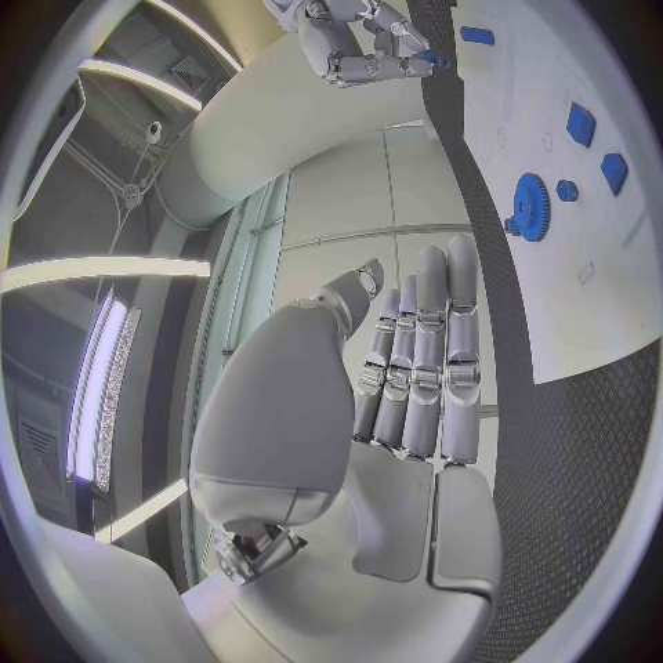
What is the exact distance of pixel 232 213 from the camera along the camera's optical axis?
1.521 meters

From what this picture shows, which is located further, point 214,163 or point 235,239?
point 235,239

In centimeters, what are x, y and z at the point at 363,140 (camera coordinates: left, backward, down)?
(-24.1, -122.1, -127.0)

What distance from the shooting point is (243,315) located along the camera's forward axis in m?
1.633

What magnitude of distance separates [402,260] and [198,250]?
1931 millimetres

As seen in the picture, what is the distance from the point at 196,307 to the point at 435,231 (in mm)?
1995

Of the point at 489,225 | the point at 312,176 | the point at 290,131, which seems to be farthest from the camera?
the point at 312,176

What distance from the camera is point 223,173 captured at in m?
1.117

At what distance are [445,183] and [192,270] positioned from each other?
1.817 meters

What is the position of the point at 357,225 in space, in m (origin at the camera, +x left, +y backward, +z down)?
(-0.145, -1.127, -0.556)

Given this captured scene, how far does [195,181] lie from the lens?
45.35 inches

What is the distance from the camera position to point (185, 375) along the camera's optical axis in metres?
1.435

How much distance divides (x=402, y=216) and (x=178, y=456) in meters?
2.481

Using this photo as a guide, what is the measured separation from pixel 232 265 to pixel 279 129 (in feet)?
3.692

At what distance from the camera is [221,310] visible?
1.600m

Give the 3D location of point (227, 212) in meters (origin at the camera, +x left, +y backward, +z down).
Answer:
(1.072, -1.560, -0.980)

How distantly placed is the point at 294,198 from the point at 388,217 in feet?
2.784

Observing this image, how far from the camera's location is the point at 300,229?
52.42 inches

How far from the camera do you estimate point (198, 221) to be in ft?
4.970

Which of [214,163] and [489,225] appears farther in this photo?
[214,163]

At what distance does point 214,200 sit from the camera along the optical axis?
1342 mm

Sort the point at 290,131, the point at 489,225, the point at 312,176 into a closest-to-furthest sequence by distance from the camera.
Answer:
the point at 489,225 → the point at 290,131 → the point at 312,176

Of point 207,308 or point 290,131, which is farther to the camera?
point 207,308
